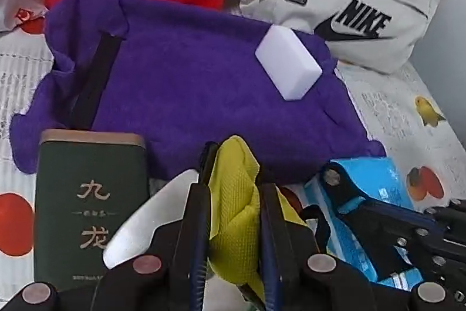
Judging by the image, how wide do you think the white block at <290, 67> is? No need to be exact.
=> To fit around the white block at <290, 67>, the fingers should spread 0.06 metres.
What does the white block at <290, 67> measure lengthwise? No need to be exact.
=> At its longest, the white block at <290, 67> measures roughly 0.09 metres.
